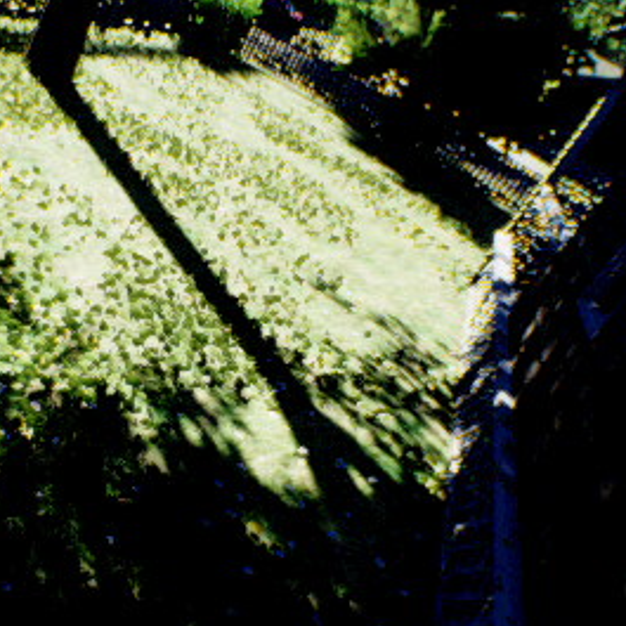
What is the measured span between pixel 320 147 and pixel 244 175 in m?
5.40

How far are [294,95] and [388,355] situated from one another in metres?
15.8

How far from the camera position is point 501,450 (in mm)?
5809

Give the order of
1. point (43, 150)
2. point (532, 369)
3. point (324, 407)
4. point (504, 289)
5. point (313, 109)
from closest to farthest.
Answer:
point (532, 369), point (324, 407), point (43, 150), point (504, 289), point (313, 109)

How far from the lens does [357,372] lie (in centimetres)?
846

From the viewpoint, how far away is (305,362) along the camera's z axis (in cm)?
797

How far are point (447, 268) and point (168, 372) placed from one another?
30.0 ft

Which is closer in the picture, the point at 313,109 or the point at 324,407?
the point at 324,407

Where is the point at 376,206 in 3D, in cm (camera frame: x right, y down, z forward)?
(118, -213, 1604)

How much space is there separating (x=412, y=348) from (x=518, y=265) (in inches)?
86.0

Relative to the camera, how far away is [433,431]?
323 inches

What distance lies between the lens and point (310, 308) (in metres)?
9.34

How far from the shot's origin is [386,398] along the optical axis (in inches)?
326

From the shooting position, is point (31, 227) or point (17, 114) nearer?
point (31, 227)

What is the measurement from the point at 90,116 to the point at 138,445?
7.59 m

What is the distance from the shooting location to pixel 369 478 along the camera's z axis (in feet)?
21.6

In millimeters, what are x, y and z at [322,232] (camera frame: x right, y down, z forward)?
(74, -1258, 12406)

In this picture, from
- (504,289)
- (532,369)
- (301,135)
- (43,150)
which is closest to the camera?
(532,369)

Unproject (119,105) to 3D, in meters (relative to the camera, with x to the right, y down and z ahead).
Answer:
(-3.35, -3.54, 12.74)

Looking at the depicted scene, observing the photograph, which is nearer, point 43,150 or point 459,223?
point 43,150

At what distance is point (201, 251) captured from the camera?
9.04 m

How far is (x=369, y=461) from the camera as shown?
6913mm

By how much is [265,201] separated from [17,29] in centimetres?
604
